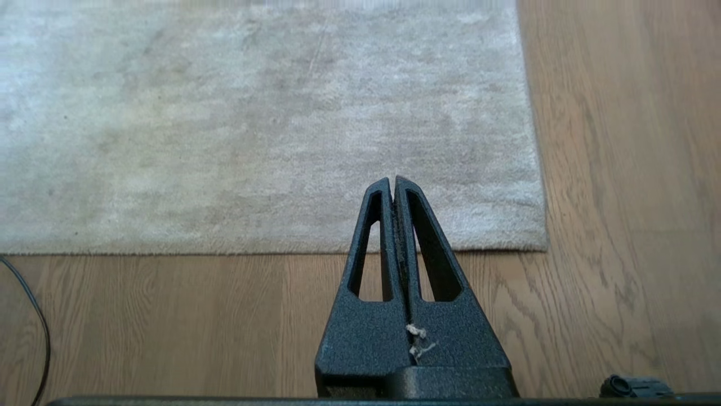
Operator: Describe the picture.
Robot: A dark two-fingered gripper points out over a wooden floor towards the edge of a pale rug, with a black cable at the left.
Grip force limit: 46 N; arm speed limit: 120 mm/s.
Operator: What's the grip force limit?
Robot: The grip force limit is 46 N.
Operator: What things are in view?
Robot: A rug, a wooden floor, a dark gripper, a thin black cable and part of a dark object at the bottom right are in view.
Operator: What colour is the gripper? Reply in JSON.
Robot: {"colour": "black"}
Operator: Length of the straight line joining the surface at <207, 272> and the rug @ <270, 124>? Round it. Answer in a sentence.
Robot: The actual distance between the surface at <207, 272> and the rug @ <270, 124> is close to 34 cm.
